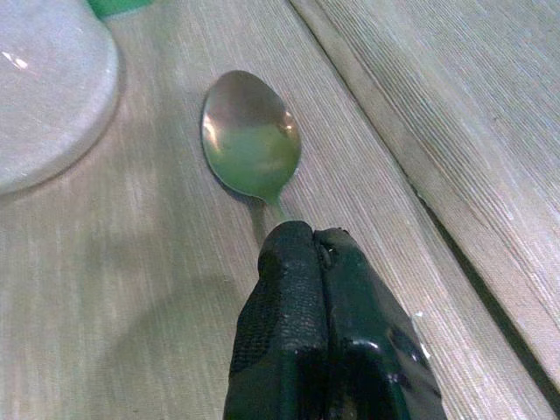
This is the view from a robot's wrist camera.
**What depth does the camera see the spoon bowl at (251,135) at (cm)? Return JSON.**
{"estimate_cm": 16.4}

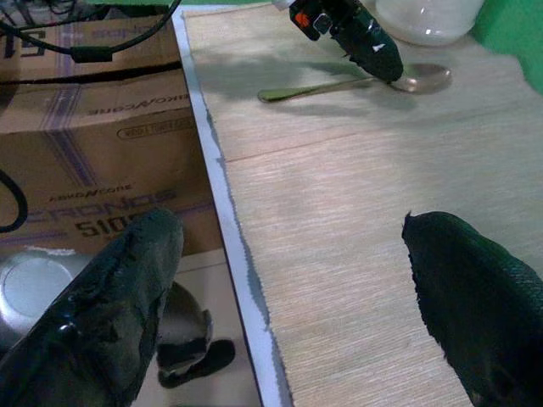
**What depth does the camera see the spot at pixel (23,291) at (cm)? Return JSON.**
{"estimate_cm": 28.4}

